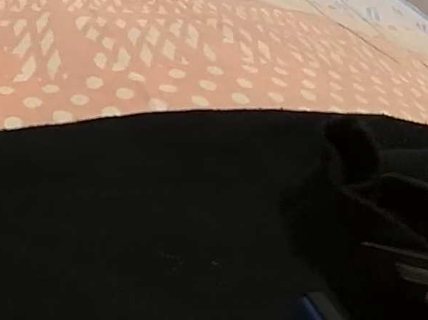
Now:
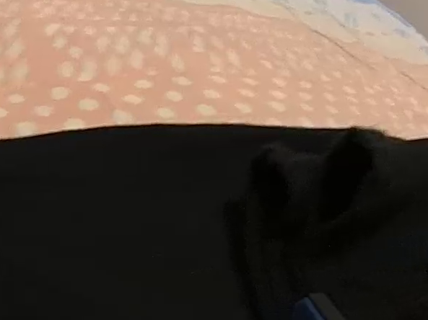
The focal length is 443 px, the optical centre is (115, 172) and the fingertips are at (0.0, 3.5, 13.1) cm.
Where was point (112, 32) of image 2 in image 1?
[142, 24]
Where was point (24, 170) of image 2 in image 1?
[54, 159]
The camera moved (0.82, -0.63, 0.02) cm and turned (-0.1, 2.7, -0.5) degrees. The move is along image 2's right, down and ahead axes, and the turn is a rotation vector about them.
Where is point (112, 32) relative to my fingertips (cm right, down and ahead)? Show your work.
In image 1: (142, 24)
Lens distortion: too large to triangulate
Depth by eye ≈ 30.3 cm
Right of the camera ≈ -0.2 cm
Down from the camera ≈ -10.0 cm
From the fingertips = (right, down, depth) − fingertips = (-0.2, -10.0, 30.3) − (0.0, 3.5, 13.1) = (-0.2, -13.5, 17.2) cm
If I closed now, would that point be between the fingertips? no
